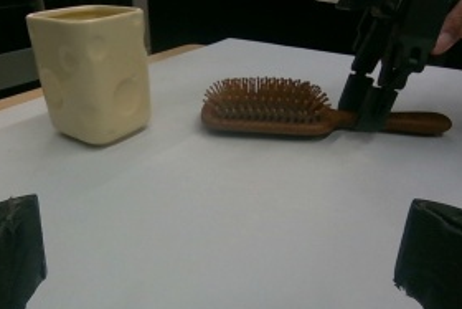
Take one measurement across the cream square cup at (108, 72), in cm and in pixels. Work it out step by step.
Real span: about 9.8 cm
Endpoints: (41, 82), (148, 67)
Span in the image = sqrt((148 - 41)^2 + (82 - 67)^2) = 108 px
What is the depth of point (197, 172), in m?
0.299
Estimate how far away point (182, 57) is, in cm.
61.1
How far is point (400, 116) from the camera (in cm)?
34.4
